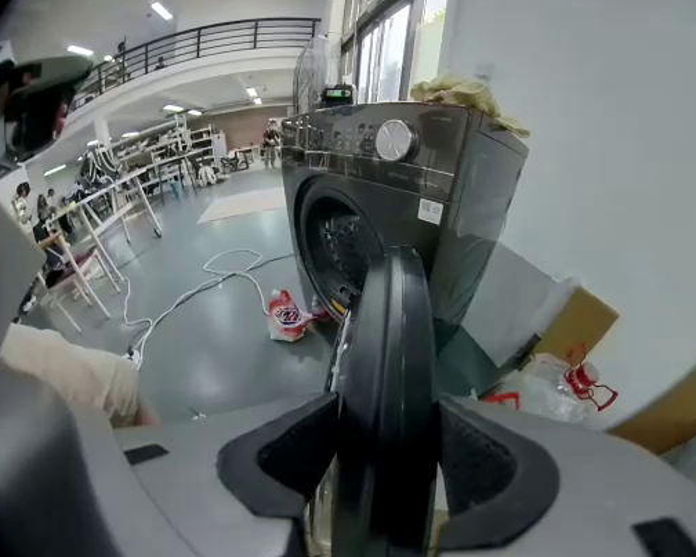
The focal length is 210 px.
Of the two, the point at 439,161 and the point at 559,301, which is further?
the point at 559,301

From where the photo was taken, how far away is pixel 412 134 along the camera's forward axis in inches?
10.26

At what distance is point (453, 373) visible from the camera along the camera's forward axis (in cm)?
74.3

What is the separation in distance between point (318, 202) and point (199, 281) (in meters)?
1.265

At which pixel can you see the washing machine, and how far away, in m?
(398, 169), 0.312 m

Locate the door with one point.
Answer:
[387,343]

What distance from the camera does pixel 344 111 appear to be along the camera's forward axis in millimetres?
346

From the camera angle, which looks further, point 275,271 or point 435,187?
point 275,271

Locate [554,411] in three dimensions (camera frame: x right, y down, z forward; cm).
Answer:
(50.4, 33.6, 30.4)

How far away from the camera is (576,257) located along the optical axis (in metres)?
0.515

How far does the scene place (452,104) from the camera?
0.210m

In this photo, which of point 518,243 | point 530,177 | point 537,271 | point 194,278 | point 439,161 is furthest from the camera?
point 194,278

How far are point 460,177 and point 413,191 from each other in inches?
3.06

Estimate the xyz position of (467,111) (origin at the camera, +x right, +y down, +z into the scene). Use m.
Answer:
(0.143, -0.222, 0.202)

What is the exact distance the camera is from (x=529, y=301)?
1.817 feet

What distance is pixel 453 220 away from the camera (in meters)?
0.295

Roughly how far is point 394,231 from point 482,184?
0.186 meters

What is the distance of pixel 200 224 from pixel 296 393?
93.47 inches

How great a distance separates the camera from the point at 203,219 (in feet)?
7.750
